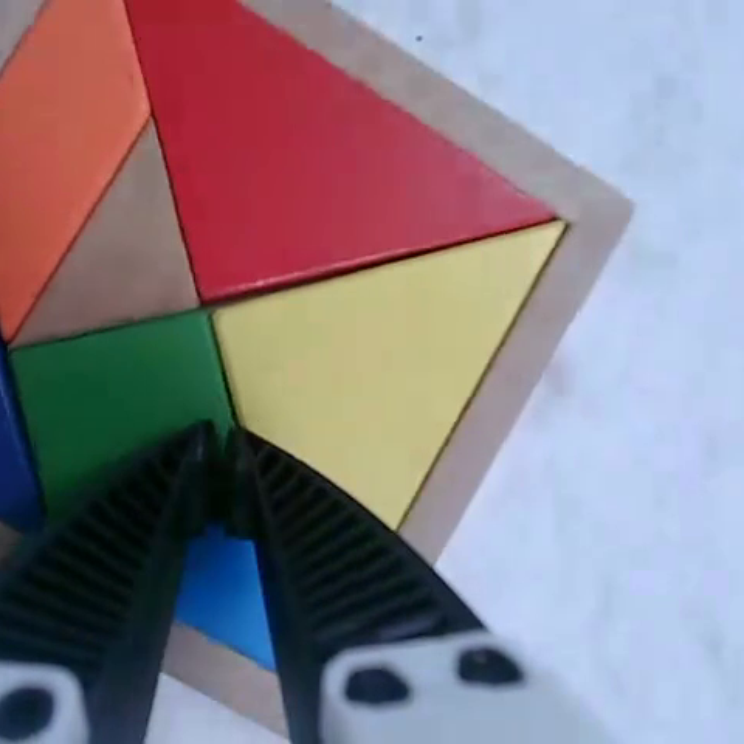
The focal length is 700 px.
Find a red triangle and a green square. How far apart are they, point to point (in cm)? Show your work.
Red triangle: pixel (290, 155), depth: about 12.9 cm
Green square: pixel (112, 396), depth: about 12.5 cm
Offset across the image: about 5.5 cm
Depth offset = 12.9 - 12.5 = 0.4 cm
Straight-line distance = sqrt(offset across the image^2 + depth offset^2) = sqrt(5.5^2 + 0.4^2) = 5.5 cm
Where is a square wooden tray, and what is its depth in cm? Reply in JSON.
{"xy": [537, 324], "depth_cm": 13.3}
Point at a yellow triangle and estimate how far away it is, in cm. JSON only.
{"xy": [382, 363], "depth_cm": 13.1}
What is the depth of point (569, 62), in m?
0.143
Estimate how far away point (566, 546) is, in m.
0.141
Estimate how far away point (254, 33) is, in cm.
12.9
